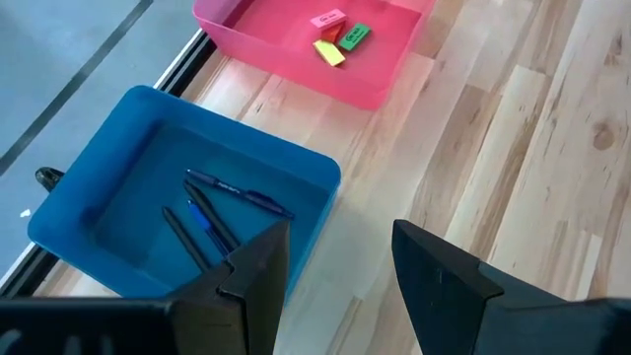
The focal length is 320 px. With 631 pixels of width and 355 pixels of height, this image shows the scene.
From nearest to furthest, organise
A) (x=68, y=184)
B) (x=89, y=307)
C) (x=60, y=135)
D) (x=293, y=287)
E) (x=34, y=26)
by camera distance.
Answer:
(x=89, y=307) → (x=293, y=287) → (x=68, y=184) → (x=60, y=135) → (x=34, y=26)

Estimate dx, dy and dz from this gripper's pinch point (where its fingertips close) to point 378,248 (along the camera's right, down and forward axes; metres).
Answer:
(0.052, 0.050, 0.216)

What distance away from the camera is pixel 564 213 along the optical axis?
319 mm

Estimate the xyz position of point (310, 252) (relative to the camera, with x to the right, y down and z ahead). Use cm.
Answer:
(-0.8, 7.3, 32.4)

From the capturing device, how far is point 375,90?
1.109 feet

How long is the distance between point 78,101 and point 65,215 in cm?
160.4

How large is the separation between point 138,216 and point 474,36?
46.6 centimetres

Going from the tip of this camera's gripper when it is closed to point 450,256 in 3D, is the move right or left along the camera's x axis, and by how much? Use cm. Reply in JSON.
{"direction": "right", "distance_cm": 2.2}

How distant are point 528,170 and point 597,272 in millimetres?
113

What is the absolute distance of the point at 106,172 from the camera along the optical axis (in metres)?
0.359

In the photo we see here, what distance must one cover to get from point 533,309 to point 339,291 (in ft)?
0.923

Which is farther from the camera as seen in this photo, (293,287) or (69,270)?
(69,270)

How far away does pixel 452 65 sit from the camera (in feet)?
1.291

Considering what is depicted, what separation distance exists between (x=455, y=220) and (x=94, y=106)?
178.2cm

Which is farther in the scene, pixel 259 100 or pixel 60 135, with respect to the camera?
pixel 60 135

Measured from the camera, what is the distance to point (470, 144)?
355 millimetres

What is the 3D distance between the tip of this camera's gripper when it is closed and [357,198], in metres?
0.239

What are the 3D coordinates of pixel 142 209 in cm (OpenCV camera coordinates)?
(-20.1, 3.3, 36.5)

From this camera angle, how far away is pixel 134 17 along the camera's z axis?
1732 millimetres

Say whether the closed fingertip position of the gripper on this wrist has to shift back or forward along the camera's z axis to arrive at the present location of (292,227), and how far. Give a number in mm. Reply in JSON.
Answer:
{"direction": "forward", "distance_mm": 233}

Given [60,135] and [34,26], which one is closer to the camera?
[60,135]

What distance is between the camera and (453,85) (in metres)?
0.384

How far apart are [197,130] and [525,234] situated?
37.9 cm

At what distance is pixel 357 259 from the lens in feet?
1.061

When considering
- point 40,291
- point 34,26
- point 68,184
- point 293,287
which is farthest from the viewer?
point 34,26

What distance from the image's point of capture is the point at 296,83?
1.331ft

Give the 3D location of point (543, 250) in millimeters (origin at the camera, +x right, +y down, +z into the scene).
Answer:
(221, 69, 308)
